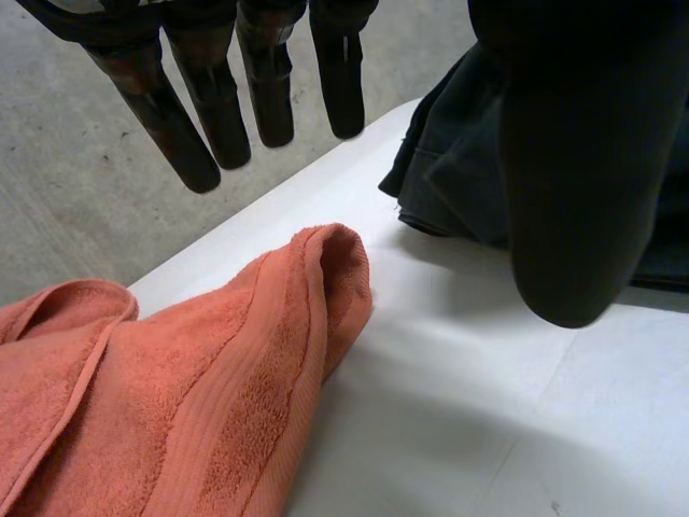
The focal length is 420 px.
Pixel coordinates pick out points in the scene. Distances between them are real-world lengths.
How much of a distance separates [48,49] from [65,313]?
331mm

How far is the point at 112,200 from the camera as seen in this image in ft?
1.791

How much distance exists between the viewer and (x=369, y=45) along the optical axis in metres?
0.809

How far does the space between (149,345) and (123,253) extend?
14.14 inches

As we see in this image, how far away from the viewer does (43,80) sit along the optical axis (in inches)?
19.30

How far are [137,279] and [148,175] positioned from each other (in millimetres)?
143

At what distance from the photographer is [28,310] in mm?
369

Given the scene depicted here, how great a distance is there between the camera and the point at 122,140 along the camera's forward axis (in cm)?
54.8

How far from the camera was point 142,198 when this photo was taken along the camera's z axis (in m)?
0.569

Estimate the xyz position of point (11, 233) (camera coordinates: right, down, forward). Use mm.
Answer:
(-385, -33, 482)

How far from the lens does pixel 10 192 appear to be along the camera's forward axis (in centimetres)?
47.9

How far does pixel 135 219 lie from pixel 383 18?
61.2cm

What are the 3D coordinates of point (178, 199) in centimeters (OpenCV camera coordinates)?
(-23.8, -8.9, 60.0)

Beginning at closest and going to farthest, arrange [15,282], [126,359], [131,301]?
[126,359], [131,301], [15,282]

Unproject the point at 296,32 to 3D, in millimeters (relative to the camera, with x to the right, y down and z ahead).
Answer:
(-82, -384, 704)

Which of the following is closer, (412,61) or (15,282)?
(15,282)

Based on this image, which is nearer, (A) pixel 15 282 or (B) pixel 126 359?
(B) pixel 126 359

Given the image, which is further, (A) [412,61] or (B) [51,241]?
(A) [412,61]

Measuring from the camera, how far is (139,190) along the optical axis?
56.6 cm

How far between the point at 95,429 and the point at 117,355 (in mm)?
44

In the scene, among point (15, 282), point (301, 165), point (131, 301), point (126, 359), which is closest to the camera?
point (126, 359)

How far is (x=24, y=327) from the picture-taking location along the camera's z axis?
1.205 feet

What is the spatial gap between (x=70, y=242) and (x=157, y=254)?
104mm
